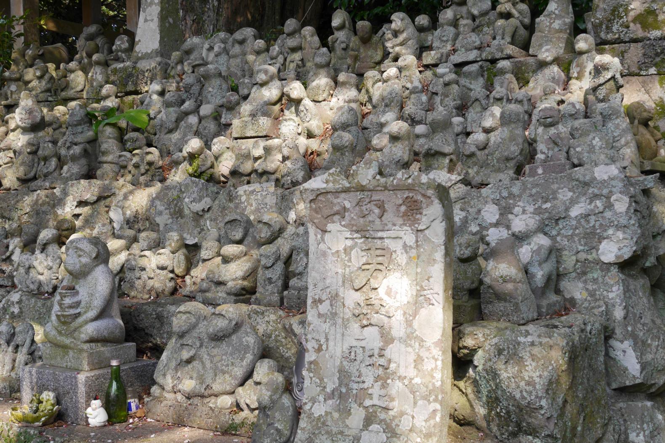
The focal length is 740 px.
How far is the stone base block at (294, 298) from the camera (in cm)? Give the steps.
Edges: (283, 299), (307, 299)
True span ~ 17.4 cm
Span in pixels = 307 - 283 = 24 px
Distance from the camera = focal length * true span / span in pixels = 740 * 17.4 / 24 = 536.5 cm
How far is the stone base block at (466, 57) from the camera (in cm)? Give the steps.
Edges: (448, 59), (480, 54)
True span ~ 34.1 cm
Span in pixels = sqrt((480 - 448)**2 + (59 - 54)**2) = 32 px
Distance from the camera = focal length * true span / span in pixels = 740 * 34.1 / 32 = 788.6 cm
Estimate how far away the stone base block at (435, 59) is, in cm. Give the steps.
Edges: (421, 57), (449, 57)
True span ~ 29.6 cm
Span in pixels = 449 - 421 = 28 px
Distance from the camera = focal length * true span / span in pixels = 740 * 29.6 / 28 = 782.3 cm
